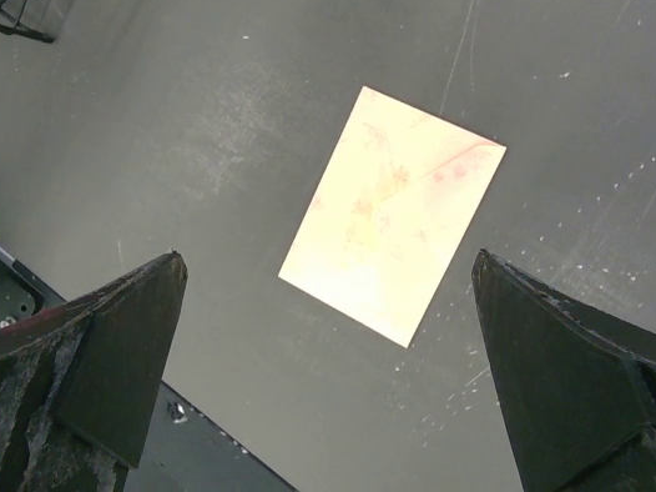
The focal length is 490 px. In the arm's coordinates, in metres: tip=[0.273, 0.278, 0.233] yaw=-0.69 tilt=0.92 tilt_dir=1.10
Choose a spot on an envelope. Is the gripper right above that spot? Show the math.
Envelope: pixel (405, 180)
Spot straight below the gripper: (410, 228)
Error right in the image ≈ -0.003 m
Error up in the image ≈ 0.035 m
Image right, in the arm's axes = (cos(yaw), sin(yaw)) = (cos(-0.69), sin(-0.69)) = (0.771, -0.637)
Image up, in the arm's axes = (-sin(yaw), cos(yaw)) = (0.637, 0.771)
Move = error right · image right + error up · image up = -0.003 · (0.771, -0.637) + 0.035 · (0.637, 0.771) = (0.020, 0.029) m
New position = tip + move = (0.273, 0.278) + (0.020, 0.029) = (0.293, 0.307) m
Length of the move = √(0.020² + 0.029²) = 0.035 m
Lined up (within 0.02 m)? 0.035 ≥ 0.02, so no
